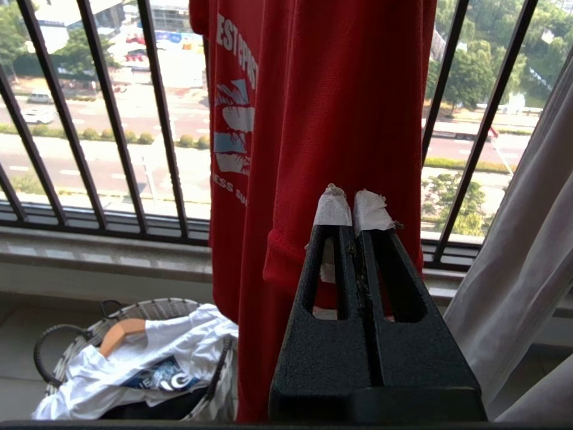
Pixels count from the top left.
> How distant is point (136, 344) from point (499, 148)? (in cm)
Approx. 100.7 centimeters
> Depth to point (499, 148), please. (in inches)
Approx. 36.5 inches
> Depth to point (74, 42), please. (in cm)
Approx. 93.8 centimeters
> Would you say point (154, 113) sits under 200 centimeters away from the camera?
Yes
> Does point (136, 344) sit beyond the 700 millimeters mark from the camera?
Yes
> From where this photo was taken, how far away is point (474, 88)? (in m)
Approx. 0.841 meters
